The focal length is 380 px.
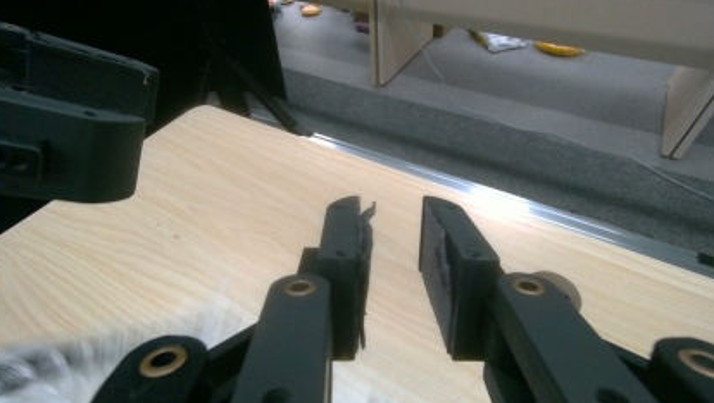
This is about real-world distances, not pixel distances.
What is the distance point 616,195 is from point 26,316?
1.449 metres

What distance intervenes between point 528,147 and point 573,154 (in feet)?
0.505

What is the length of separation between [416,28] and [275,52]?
2.552 ft

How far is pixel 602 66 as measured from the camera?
1730 mm

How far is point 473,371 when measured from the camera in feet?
0.961

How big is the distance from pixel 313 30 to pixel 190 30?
3.447 feet

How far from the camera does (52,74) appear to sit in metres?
0.141

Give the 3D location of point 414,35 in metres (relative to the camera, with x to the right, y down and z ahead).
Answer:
(0.273, -0.787, 1.769)

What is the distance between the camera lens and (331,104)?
166.8 cm

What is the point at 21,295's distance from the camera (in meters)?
0.367

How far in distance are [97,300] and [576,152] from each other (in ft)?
4.836

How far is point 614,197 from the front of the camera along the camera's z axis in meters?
1.211

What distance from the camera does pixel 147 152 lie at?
50.8cm

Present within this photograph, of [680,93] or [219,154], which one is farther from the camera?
[680,93]

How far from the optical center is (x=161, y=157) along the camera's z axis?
49.9cm

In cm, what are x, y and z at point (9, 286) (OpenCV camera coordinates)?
(-35.0, 8.6, 37.5)

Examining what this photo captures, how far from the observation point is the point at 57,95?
0.475 ft

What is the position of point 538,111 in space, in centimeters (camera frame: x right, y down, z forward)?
(74.7, -37.2, 153.4)

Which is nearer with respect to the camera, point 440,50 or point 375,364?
point 375,364

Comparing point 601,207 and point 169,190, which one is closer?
point 169,190

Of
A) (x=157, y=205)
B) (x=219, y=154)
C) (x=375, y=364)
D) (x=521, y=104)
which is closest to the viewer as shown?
(x=375, y=364)

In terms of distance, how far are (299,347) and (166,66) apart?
4.643 feet

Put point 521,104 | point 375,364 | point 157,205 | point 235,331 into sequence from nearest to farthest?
point 375,364
point 235,331
point 157,205
point 521,104
